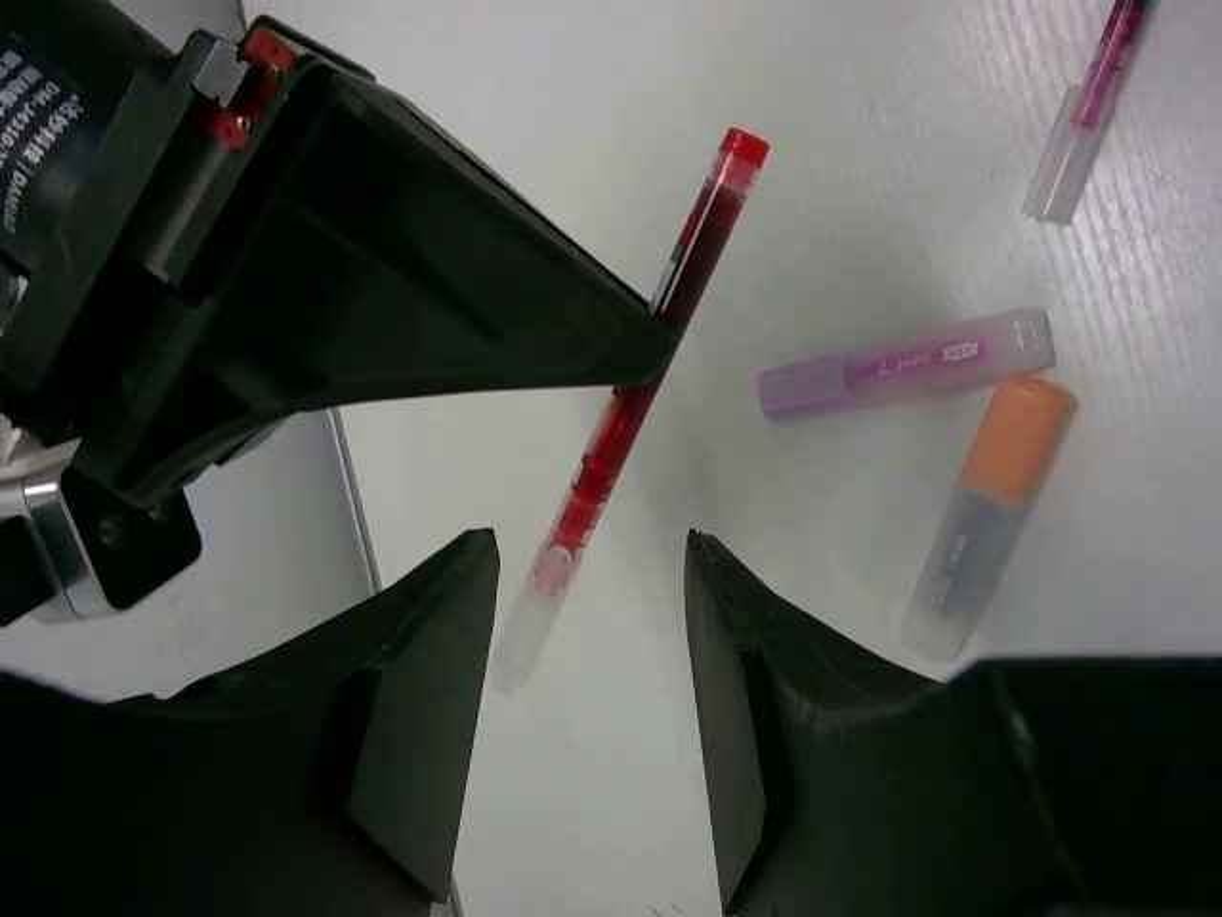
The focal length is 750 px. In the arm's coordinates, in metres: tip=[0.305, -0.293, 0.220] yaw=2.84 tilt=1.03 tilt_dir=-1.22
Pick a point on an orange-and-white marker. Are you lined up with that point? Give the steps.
Orange-and-white marker: pixel (984, 512)
Where the gripper would land if it went straight down: (960, 459)
Error right in the image ≈ 0.011 m
Error up in the image ≈ -0.020 m
Image right, in the arm's axes = (cos(yaw), sin(yaw)) = (cos(2.84), sin(2.84)) = (-0.955, 0.297)
Image up, in the arm's axes = (-sin(yaw), cos(yaw)) = (-0.297, -0.955)
Move = error right · image right + error up · image up = 0.011 · (-0.955, 0.297) + (-0.020) · (-0.297, -0.955) = (-0.005, 0.022) m
New position = tip + move = (0.305, -0.293) + (-0.005, 0.022) = (0.300, -0.271) m
Distance to move = √((-0.005)² + 0.022²) = 0.023 m
Lined up (within 0.02 m)? 0.023 ≥ 0.02, so no
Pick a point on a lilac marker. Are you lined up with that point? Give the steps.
Lilac marker: pixel (905, 365)
Where the gripper would land if it went straight down: (960, 459)
Error right in the image ≈ -0.020 m
Error up in the image ≈ 0.036 m
Image right, in the arm's axes = (cos(yaw), sin(yaw)) = (cos(2.84), sin(2.84)) = (-0.955, 0.297)
Image up, in the arm's axes = (-sin(yaw), cos(yaw)) = (-0.297, -0.955)
Move = error right · image right + error up · image up = -0.020 · (-0.955, 0.297) + 0.036 · (-0.297, -0.955) = (0.008, -0.040) m
New position = tip + move = (0.305, -0.293) + (0.008, -0.040) = (0.313, -0.333) m
Distance to move = √(0.008² + (-0.040)²) = 0.041 m
Lined up (within 0.02 m)? 0.041 ≥ 0.02, so no
